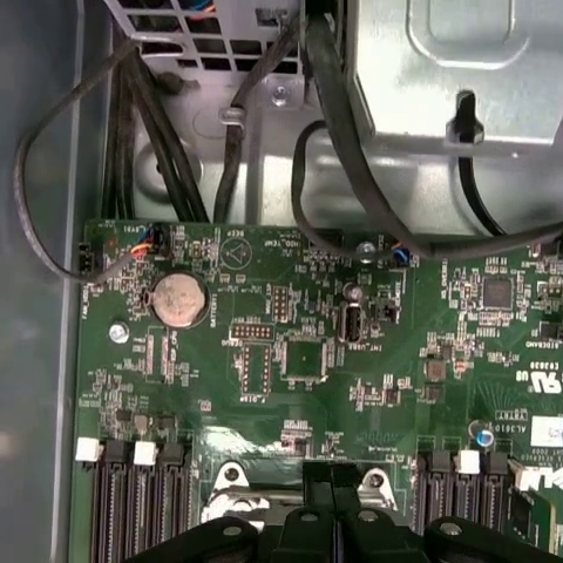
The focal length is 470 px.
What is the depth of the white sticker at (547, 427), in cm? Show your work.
Physical size ≈ 1.2 cm
Edges: (547, 416), (547, 447)
Apparent size = 447 − 416 = 31 px
Depth = focal length × physical size / apparent size = 470 × 1.2 / 31 = 18.2 cm
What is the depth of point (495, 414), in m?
0.180
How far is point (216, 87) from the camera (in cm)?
19.8
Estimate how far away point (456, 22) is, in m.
0.098
